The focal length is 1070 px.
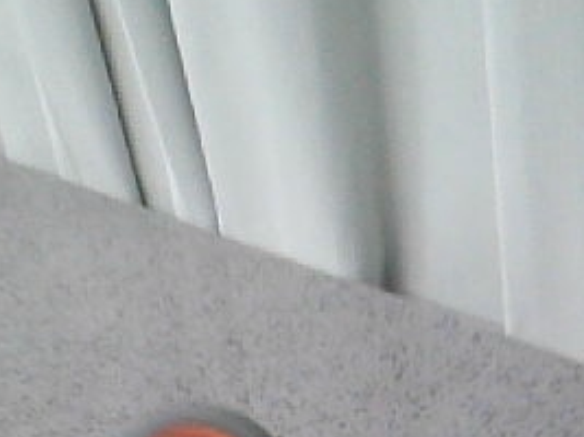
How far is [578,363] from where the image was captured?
455mm

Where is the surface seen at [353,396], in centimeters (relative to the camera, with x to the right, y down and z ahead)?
(2.6, 7.7, 45.9)

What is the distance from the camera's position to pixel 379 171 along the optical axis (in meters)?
0.541

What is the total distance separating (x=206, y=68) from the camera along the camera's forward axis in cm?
55.1

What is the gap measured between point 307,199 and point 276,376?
0.110 metres

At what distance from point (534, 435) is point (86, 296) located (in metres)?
0.259

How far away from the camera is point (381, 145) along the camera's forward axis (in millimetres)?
535

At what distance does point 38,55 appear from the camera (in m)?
0.646

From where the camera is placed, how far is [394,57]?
50.6cm

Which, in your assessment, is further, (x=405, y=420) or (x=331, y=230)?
(x=331, y=230)

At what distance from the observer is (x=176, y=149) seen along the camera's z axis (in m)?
0.608

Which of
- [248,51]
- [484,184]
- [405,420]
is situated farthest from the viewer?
[248,51]

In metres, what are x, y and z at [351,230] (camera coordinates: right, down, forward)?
(0.030, 0.006, 0.551)

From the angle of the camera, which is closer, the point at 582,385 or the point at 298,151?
the point at 582,385

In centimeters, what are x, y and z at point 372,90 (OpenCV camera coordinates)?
(3.9, -6.1, 52.0)

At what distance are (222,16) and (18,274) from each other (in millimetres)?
190

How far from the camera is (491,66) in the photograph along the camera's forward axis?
0.419 metres

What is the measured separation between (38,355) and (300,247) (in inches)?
5.71

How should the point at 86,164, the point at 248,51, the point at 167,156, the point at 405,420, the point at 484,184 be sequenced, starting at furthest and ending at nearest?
1. the point at 86,164
2. the point at 167,156
3. the point at 248,51
4. the point at 484,184
5. the point at 405,420

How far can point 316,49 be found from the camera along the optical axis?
50.6 cm

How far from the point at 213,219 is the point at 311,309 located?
11.5cm

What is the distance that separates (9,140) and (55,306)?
0.224m

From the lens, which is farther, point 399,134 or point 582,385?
point 399,134
